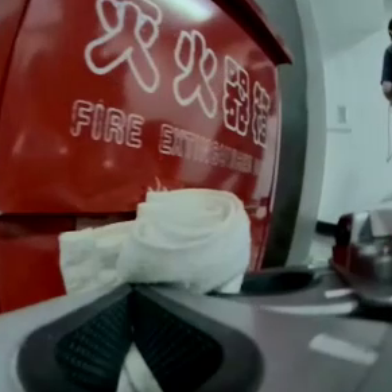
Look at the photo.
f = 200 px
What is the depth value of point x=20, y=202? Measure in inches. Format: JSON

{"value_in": 2.5}

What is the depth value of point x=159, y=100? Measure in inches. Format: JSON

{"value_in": 4.5}

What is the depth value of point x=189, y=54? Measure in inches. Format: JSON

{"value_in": 5.1}

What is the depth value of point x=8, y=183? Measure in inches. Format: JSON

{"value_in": 2.3}

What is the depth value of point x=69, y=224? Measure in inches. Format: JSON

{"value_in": 3.7}

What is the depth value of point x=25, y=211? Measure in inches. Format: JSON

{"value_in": 2.5}

